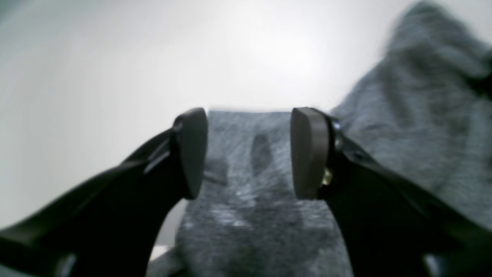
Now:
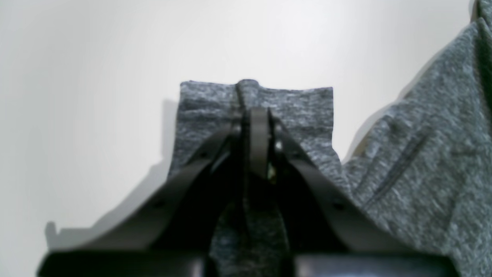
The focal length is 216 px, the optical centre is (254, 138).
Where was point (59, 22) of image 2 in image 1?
[158, 79]
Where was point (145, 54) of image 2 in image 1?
[200, 94]
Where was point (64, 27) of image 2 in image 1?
[160, 82]
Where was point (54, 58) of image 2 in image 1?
[154, 96]
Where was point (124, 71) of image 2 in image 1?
[189, 102]
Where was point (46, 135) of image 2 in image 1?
[149, 132]
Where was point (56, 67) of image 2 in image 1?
[155, 100]
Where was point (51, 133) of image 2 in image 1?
[151, 132]
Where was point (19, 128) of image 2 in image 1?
[135, 129]
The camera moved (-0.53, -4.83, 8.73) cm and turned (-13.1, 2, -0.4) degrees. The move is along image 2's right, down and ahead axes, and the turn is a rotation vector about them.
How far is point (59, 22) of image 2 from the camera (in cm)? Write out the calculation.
Match in image 1: (158, 79)
Lens distortion: small
With the camera's turn undone = (158, 79) rotated by (13.1, -2, 0.4) degrees = (139, 19)
Disparity in x = 139 - 59 = 80 px
Pixels from centre = 139 - 254 = -115 px
Depth = (focal length × move right - pixels from centre × move ahead) / disparity = (216 × (-0.53) - (-115) × 8.73) / 80 = (-114.48 - (-1003.95)) / 80 = 889.47 / 80 = 11.1 cm
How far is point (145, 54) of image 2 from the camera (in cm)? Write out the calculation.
Match in image 1: (200, 94)
Lens distortion: small
With the camera's turn undone = (200, 94) rotated by (13.1, -2, 0.4) degrees = (188, 38)
Disparity in x = 188 - 145 = 43 px
Pixels from centre = 188 - 254 = -66 px
Depth = (focal length × move right - pixels from centre × move ahead) / disparity = (216 × (-0.53) - (-66) × 8.73) / 43 = (-114.48 - (-576.18)) / 43 = 461.7 / 43 = 10.7 cm
